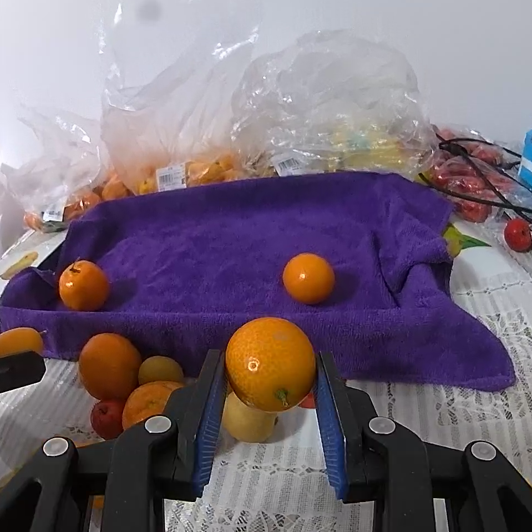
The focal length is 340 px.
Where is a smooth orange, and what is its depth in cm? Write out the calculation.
Position in the image: (308, 278)
Endpoints: (290, 260), (327, 297)
Size in the image = sqrt((327 - 290)^2 + (297 - 260)^2) = 52 px
Real size: about 3.3 cm
Depth = focal length * real size / size in the image = 340 * 3.3 / 52 = 21.6 cm
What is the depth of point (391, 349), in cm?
15.9
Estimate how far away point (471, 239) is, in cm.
24.9
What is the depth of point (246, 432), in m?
0.144
